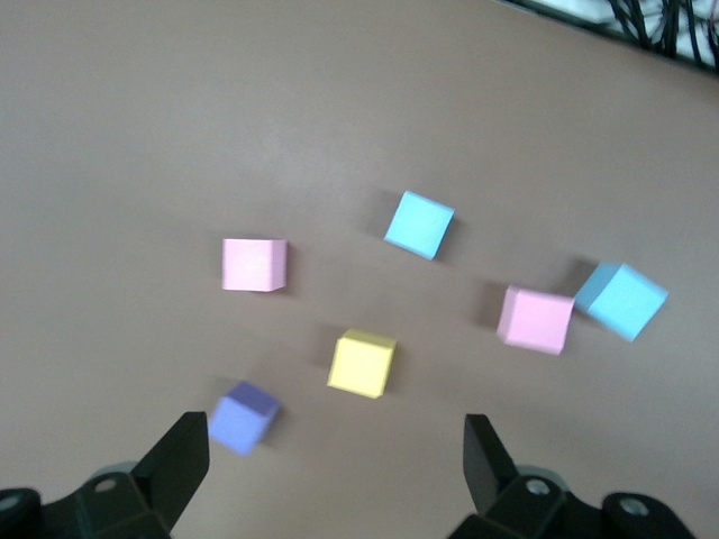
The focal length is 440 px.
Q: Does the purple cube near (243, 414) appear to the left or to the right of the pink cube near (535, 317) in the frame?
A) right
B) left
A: B
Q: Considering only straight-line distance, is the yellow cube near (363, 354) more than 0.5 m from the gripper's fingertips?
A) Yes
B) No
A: B
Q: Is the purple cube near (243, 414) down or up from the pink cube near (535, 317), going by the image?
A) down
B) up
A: A
